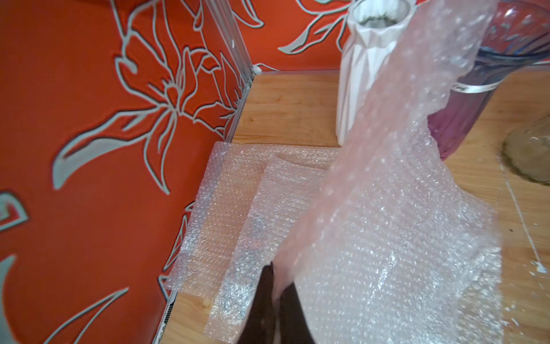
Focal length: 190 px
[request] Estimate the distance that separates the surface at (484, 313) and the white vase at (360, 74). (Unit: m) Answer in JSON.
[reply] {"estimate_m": 0.347}
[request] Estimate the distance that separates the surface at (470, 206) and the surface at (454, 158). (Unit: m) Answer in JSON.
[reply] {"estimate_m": 0.093}
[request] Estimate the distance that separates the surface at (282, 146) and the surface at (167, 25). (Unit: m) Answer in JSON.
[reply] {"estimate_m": 0.306}
